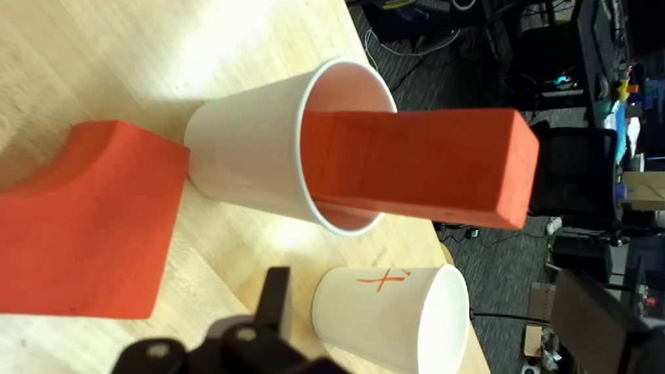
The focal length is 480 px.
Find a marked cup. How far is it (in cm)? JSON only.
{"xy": [372, 326], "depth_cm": 30.7}
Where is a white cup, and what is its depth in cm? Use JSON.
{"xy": [244, 143], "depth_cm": 21.2}
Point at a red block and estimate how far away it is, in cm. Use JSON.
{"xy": [428, 162], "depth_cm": 17.9}
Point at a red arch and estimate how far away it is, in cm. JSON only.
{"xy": [67, 238], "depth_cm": 17.1}
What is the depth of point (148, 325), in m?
0.242
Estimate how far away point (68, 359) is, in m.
0.213
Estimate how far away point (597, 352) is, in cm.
13.5
